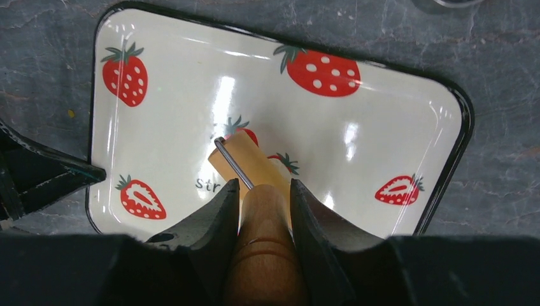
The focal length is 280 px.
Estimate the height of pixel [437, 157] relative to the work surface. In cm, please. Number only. 0.0
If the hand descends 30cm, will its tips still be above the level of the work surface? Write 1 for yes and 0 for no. 0
